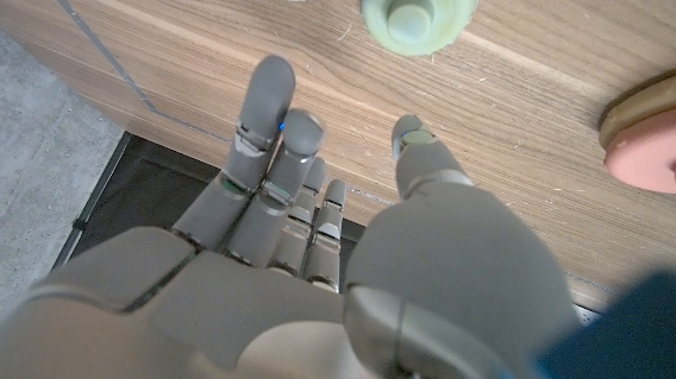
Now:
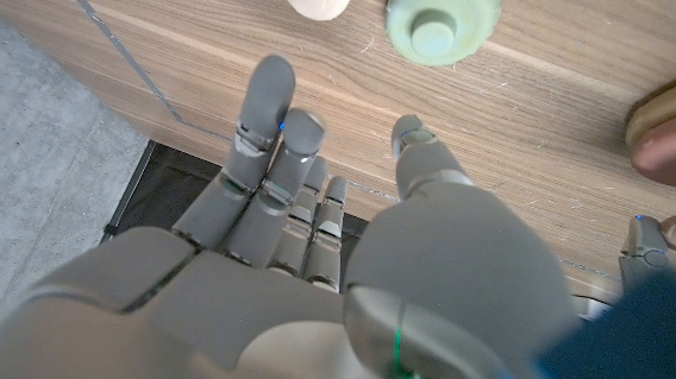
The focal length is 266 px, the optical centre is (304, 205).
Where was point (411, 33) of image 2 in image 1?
[387, 19]
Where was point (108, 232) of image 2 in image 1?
[77, 227]
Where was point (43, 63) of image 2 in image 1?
[0, 41]
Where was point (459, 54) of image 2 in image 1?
[437, 43]
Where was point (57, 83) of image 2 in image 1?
[18, 65]
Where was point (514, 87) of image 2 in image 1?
[492, 83]
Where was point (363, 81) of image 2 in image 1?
[341, 72]
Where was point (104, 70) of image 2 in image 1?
[69, 52]
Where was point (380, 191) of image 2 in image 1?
[361, 190]
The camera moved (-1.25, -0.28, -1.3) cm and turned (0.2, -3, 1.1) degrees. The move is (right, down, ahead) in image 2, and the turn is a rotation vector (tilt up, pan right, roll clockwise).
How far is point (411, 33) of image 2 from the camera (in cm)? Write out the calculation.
Match in image 1: (387, 19)
Lens distortion: small, but non-square pixels can throw off triangulation
Depth ≈ 17.1 cm
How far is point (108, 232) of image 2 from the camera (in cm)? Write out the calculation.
Match in image 1: (77, 227)
Lens distortion: small
With the camera's turn undone = (77, 227) rotated by (-0.2, 3, -1.1) degrees = (100, 231)
Parallax in x = 100 − 108 = -8 px, too small to triangulate
Depth ≈ 76.7 cm
